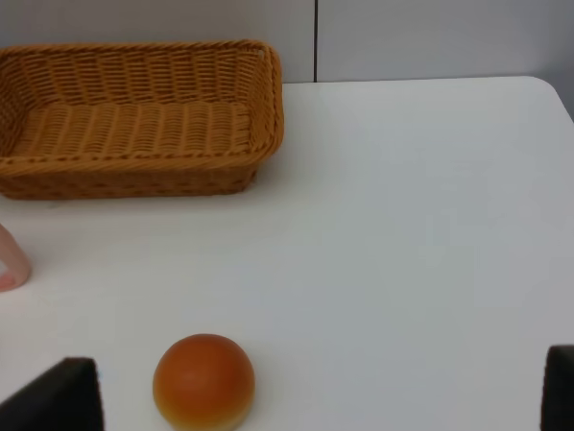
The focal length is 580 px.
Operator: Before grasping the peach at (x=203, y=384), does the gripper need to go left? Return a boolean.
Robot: true
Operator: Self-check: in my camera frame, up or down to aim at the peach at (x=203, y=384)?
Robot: down
